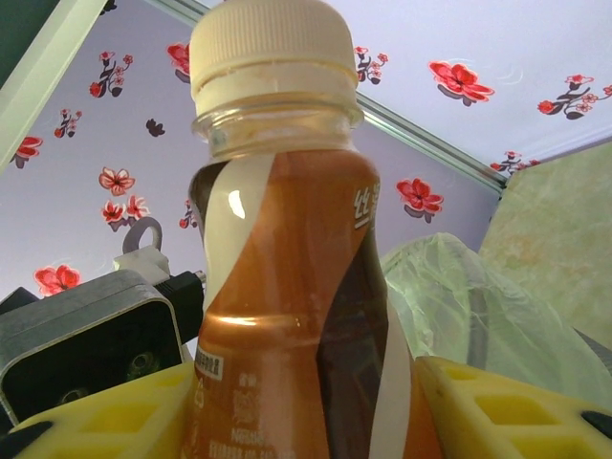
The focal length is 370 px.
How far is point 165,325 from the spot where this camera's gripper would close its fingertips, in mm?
47

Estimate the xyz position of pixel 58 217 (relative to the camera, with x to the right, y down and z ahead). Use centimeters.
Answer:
(-50.0, -2.5, 73.8)

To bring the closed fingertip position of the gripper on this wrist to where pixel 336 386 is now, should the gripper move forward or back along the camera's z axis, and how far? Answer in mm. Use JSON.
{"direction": "back", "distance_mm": 36}

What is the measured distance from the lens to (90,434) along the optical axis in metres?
0.061

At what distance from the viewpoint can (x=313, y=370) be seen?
0.055 m

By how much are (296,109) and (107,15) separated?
3.083ft

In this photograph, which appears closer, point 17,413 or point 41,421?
point 41,421

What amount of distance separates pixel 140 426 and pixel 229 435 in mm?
23

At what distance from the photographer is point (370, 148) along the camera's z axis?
2.760ft

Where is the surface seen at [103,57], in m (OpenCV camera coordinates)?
(-0.431, -0.362, 0.774)

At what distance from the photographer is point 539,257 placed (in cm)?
60.0

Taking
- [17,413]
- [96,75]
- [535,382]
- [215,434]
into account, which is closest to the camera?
[215,434]

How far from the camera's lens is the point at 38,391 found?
3.45 inches

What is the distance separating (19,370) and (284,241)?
75 millimetres

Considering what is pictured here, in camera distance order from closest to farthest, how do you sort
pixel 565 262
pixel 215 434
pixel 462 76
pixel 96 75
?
pixel 215 434 < pixel 565 262 < pixel 462 76 < pixel 96 75

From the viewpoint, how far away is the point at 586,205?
560 millimetres

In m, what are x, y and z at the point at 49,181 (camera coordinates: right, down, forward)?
(-0.522, -0.099, 0.742)

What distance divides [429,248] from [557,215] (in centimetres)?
43.7

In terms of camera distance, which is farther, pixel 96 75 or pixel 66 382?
pixel 96 75

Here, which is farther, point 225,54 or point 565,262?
point 565,262

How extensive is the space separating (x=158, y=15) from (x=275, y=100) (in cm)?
91.1

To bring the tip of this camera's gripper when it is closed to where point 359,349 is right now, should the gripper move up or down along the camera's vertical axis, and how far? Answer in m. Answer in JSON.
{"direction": "up", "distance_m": 0.018}

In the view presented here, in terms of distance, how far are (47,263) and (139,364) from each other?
0.778 metres

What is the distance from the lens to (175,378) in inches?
3.16

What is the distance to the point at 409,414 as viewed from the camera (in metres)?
0.064

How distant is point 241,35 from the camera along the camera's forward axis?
0.197 ft

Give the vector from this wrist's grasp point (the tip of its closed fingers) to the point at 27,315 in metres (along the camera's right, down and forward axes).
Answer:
(-0.075, -0.014, 0.003)
